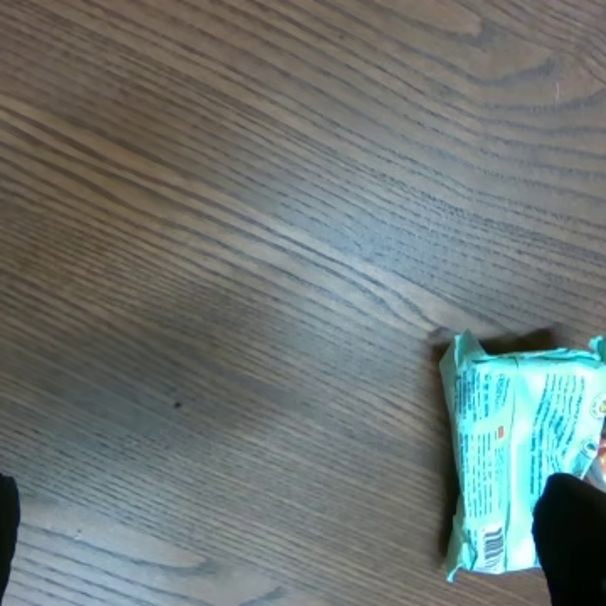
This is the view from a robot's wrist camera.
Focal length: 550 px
Input: Which way, up or down in the wrist camera picture, should the jaws move so they point straight at the barcode at (495, 536)?
Output: Down.
Input: Does the barcode at (495, 536) sit on the left-hand side of the gripper in this picture?
Output: No.
Input: Is the teal packet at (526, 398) further left than the gripper is?
Output: No.
Input: Estimate depth: the teal packet.
Output: 239 millimeters.
